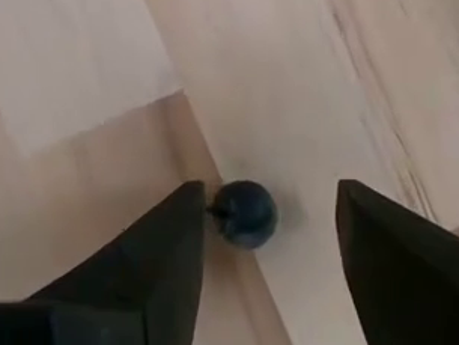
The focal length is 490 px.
width of the small dark ball: 14 millimeters
the small dark ball observed depth: 108 millimeters
